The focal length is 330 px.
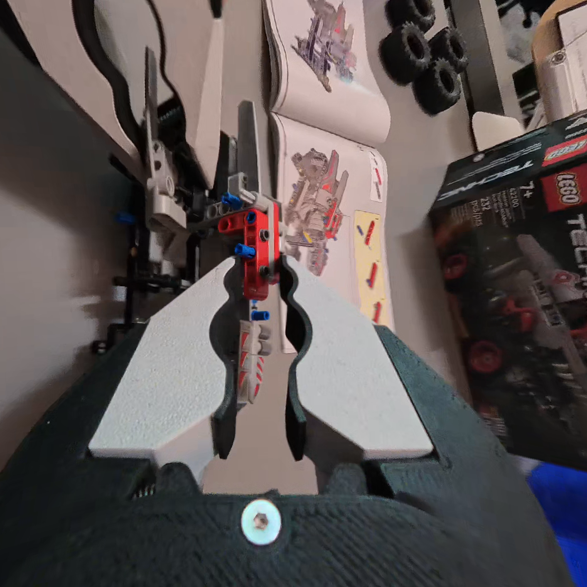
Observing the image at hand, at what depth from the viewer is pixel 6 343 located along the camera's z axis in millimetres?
153

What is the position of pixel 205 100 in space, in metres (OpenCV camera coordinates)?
(-0.036, -0.077, 0.129)

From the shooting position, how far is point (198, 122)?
0.132 m

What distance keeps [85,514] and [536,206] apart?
37.4 centimetres

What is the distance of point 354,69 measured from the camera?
330 mm

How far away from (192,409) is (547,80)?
0.496m

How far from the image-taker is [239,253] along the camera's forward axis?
0.140 metres

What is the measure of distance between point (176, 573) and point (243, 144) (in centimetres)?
16.5

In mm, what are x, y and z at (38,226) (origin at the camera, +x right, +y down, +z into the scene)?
(-140, -37, 167)

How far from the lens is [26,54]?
11.0cm

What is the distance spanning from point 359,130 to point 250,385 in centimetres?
26.8

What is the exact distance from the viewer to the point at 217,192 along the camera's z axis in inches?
6.52

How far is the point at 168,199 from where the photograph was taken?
0.438 ft

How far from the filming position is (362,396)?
0.248ft

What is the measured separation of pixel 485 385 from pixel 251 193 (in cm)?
34.2

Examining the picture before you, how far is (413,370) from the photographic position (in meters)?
0.083

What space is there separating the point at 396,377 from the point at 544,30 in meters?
0.496

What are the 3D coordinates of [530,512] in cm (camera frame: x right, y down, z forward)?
(3.8, 3.6, 5.9)
